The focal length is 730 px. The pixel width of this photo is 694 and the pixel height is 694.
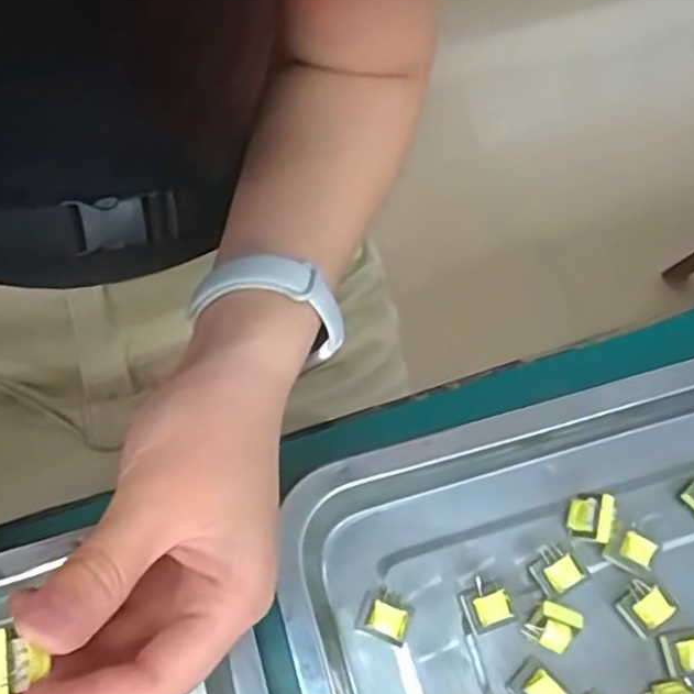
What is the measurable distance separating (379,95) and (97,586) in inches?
10.32

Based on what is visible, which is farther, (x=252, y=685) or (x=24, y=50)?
(x=24, y=50)

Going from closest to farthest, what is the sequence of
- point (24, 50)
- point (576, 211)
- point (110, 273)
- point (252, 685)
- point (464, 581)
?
point (252, 685)
point (464, 581)
point (24, 50)
point (110, 273)
point (576, 211)

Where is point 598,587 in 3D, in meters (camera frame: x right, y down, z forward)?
(0.107, 0.103, 0.312)

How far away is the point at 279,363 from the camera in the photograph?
11.01 inches

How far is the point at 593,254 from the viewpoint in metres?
1.79

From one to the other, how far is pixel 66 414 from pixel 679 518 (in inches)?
13.66

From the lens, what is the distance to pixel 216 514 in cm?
23.8

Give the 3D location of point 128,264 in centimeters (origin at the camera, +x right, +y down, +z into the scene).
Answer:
(-12.1, -4.5, 40.3)

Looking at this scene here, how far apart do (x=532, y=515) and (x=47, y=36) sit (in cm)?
31.9

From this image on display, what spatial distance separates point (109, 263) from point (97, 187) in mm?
45

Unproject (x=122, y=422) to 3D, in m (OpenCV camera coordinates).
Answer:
(-0.144, 0.049, 0.471)

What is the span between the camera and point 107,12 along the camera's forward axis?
1.151 ft

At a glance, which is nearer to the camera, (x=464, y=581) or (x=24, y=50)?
(x=464, y=581)

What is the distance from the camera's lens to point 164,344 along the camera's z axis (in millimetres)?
435

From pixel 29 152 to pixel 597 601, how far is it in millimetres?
338

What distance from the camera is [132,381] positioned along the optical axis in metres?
0.44

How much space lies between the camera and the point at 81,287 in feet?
1.31

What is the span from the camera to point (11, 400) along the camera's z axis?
44.6 cm

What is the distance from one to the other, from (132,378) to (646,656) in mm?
305

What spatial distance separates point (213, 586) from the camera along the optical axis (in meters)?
0.23

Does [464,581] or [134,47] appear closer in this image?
[464,581]

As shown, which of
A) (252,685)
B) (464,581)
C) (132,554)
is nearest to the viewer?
(132,554)
